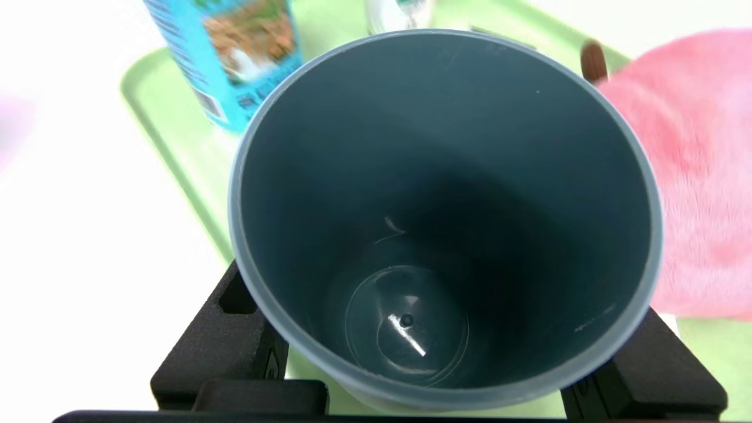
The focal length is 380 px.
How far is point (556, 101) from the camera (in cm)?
9.1
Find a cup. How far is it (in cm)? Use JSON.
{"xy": [446, 206], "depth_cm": 14.3}
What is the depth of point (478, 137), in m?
0.113
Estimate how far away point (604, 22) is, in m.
0.287
